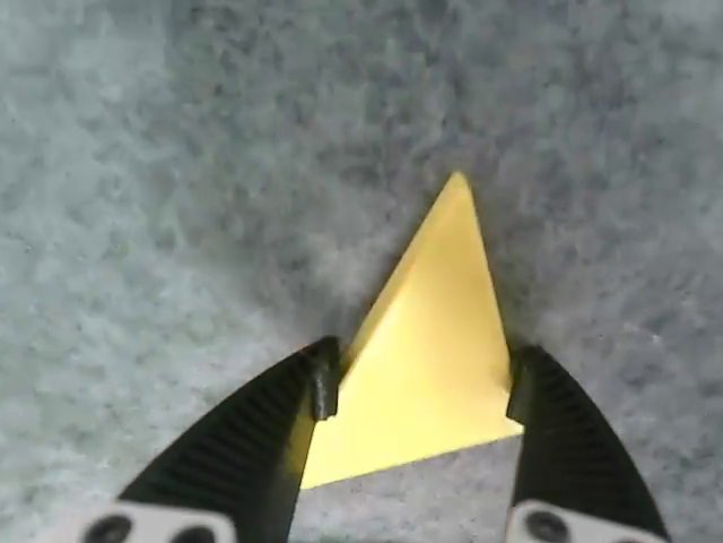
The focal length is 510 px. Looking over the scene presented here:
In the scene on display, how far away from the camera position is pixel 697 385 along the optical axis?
0.396ft

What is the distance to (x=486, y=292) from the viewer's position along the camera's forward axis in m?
0.104

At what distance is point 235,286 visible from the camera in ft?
0.368

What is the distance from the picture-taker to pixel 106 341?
0.121 m

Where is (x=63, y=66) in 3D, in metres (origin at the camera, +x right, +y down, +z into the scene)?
(-0.052, -0.036, 0.092)

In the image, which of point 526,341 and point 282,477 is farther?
point 526,341

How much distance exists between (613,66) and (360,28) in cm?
4.4

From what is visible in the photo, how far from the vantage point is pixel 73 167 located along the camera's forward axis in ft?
0.331

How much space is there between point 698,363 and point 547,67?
0.078 m

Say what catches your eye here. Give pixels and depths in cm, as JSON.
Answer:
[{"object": "yellow triangle", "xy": [435, 328], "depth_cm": 10.7}]

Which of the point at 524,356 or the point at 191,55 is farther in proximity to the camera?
the point at 524,356

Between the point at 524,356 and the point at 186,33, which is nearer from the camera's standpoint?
the point at 186,33

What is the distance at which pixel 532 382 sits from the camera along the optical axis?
103 millimetres

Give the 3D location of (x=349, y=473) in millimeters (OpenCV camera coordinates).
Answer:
(-1, 51, 126)

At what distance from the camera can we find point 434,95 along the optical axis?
0.302 ft

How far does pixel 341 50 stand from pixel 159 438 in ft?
0.350

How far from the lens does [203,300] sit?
114 millimetres

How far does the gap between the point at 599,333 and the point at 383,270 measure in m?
0.050
